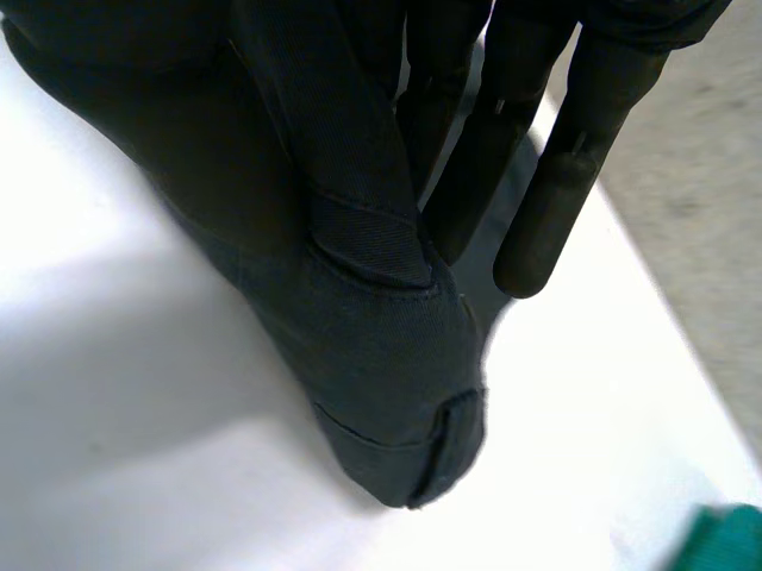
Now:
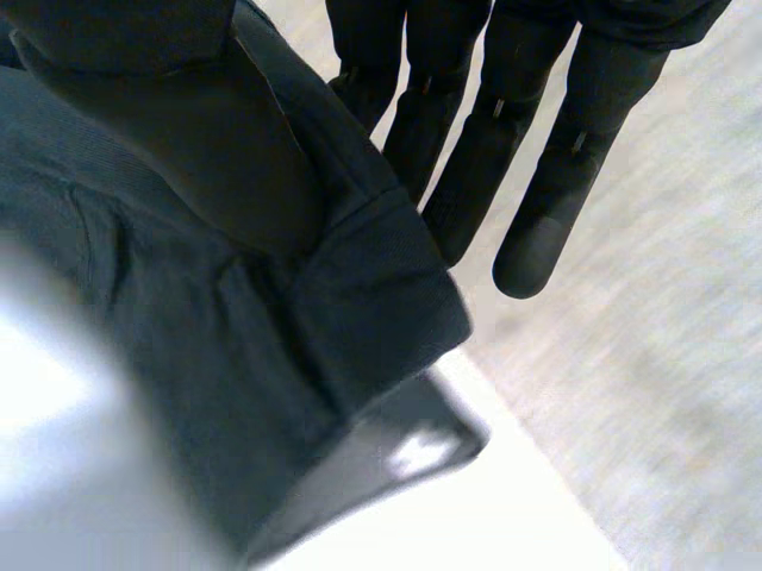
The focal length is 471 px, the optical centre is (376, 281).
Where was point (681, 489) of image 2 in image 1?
out of view
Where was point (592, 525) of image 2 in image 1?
[709, 389]
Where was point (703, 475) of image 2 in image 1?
out of view
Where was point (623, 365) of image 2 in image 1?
out of view
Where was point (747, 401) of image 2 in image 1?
out of view
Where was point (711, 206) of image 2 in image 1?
out of view
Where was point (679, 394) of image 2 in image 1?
out of view
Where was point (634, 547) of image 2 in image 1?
[743, 412]
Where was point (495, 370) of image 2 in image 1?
[649, 252]
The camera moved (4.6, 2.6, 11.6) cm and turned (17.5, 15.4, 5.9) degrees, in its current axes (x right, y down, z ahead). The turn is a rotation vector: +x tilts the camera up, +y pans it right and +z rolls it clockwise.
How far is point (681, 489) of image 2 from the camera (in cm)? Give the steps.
In image 1: out of view, so can't triangulate
Depth by eye ≈ 45.2 cm
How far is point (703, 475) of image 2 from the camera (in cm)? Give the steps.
In image 1: out of view, so can't triangulate
Depth by eye ≈ 44.7 cm
